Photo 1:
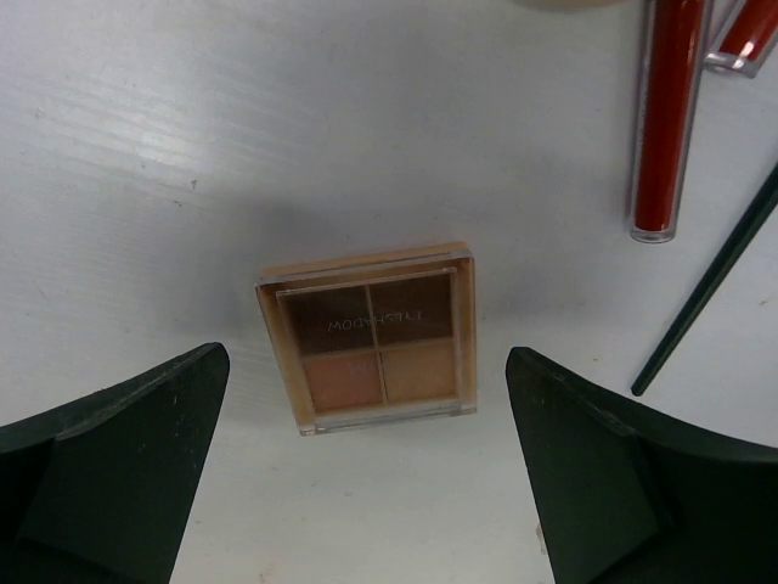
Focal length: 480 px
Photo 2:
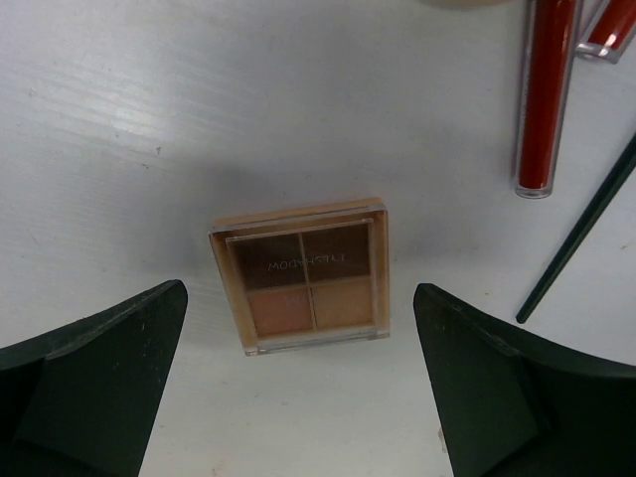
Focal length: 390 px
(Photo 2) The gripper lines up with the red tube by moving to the right.
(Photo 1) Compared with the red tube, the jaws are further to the left in the image.
